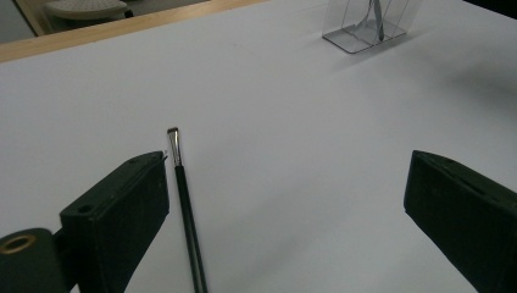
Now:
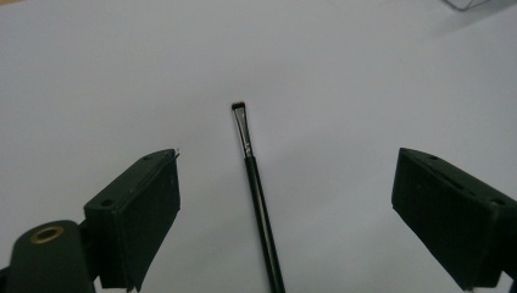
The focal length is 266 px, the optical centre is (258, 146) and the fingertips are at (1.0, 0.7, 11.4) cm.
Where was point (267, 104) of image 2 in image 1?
[197, 127]
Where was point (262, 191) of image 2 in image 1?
[188, 193]
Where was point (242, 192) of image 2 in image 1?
[171, 194]
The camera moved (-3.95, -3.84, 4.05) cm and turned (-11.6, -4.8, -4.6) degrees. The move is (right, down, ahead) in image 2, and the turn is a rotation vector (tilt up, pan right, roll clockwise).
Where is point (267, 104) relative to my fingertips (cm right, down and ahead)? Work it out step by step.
Match in image 1: (197, 127)
Lens distortion: small
Without the rotation = (197, 127) rotated by (11.6, 4.8, 4.6) degrees = (222, 68)
Parallax in x = 222 - 267 = -45 px
Pixels from centre = 222 - 258 = -36 px
Depth = (focal length * move right - pixels from centre * move ahead) / parallax = (266 * (-3.95) - (-36) * 4.05) / (-45) = (-1050.7 - (-145.8)) / (-45) = -904.9 / (-45) = 20.1 cm
Right of the camera = (x - centre x) * depth / focal length = (267 - 258) * 20.1 / 266 = 0.7 cm
Down from the camera = (y - centre y) * depth / focal length = (104 - 146) * 20.1 / 266 = -3.2 cm
From the fingertips = (right, down, depth) - fingertips = (0.7, -3.2, 20.1) - (1.0, 0.7, 11.4) = (-0.3, -3.9, 8.7) cm
Would closing now pinch that exact spot? no
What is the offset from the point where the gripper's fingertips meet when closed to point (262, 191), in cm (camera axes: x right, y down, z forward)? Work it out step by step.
Match in image 1: (188, 193)
Lens distortion: small
Without the rotation = (188, 193) rotated by (11.6, 4.8, 4.6) degrees = (211, 134)
Parallax in y = 134 - 191 = -57 px
Pixels from centre = 134 - 146 = -12 px
Depth = (focal length * move down - pixels from centre * move ahead) / parallax = (266 * (-3.84) - (-12) * 4.05) / (-57) = (-1021.44 - (-48.6)) / (-57) = -972.84 / (-57) = 17.1 cm
Right of the camera = (x - centre x) * depth / focal length = (262 - 258) * 17.1 / 266 = 0.3 cm
Down from the camera = (y - centre y) * depth / focal length = (191 - 146) * 17.1 / 266 = 2.9 cm
From the fingertips = (right, down, depth) - fingertips = (0.3, 2.9, 17.1) - (1.0, 0.7, 11.4) = (-0.7, 2.2, 5.7) cm
Would closing now pinch that exact spot? no
